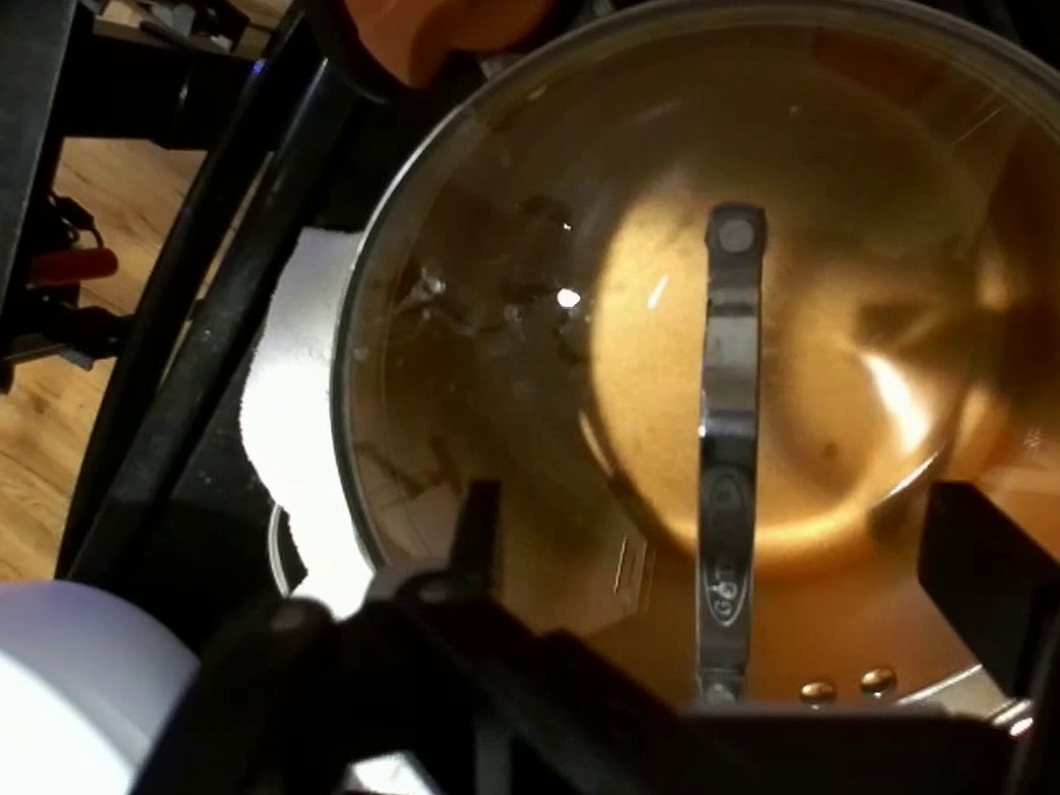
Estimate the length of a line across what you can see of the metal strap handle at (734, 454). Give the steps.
Actual size ≈ 1.1 cm
Edges: (700, 453), (757, 455)
Apparent size = √((757 − 700)² + (455 − 453)²) = 57 px
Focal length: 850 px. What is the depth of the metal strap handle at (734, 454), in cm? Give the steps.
Depth = focal length × actual size ÷ apparent size = 850 × 1.1 ÷ 57 = 16.4 cm
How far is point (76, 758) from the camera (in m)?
0.311
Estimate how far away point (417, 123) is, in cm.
36.8
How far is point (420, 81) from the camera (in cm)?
19.8
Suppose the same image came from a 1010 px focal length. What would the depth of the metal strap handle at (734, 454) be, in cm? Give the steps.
Depth = focal length × actual size ÷ apparent size = 1010 × 1.1 ÷ 57 = 19.5 cm
